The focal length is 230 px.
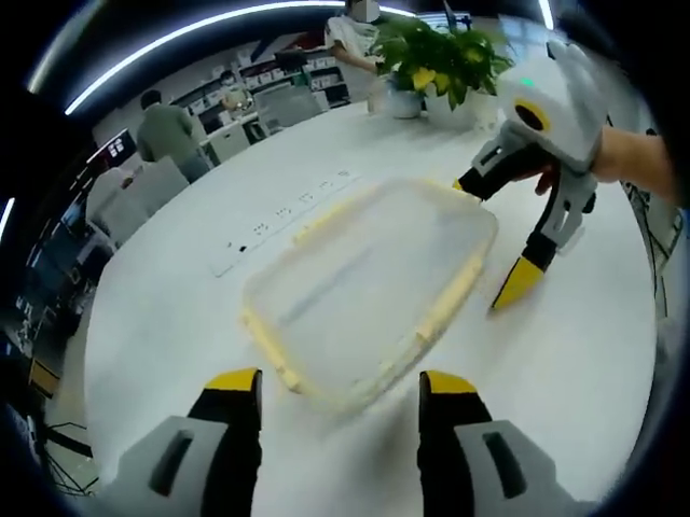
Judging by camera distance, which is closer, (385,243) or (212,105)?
(385,243)

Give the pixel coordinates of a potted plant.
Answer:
[442,59]

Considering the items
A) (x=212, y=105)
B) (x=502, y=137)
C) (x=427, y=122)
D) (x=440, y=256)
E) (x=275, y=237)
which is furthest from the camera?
(x=212, y=105)

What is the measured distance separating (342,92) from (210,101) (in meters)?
2.814

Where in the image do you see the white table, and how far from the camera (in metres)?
(162, 323), 0.241 metres

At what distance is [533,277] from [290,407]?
20.7 cm

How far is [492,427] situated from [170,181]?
4.091 ft

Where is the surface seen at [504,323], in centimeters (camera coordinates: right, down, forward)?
(13.6, 4.9, 15.4)

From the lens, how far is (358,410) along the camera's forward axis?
0.463 feet

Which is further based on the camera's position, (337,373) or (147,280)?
(147,280)

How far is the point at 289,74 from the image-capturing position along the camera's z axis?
354.6 cm

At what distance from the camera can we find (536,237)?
12.0 centimetres

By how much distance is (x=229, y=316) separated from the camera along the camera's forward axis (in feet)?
0.738

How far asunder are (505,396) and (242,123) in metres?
2.877

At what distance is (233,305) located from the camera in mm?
234

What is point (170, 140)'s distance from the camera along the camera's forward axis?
54.53 inches

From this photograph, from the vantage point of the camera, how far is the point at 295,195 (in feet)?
1.184

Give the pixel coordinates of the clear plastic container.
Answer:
(367,285)

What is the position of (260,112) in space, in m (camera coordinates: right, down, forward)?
(-0.890, -1.651, 1.923)

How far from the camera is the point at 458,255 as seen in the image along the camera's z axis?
0.681 ft
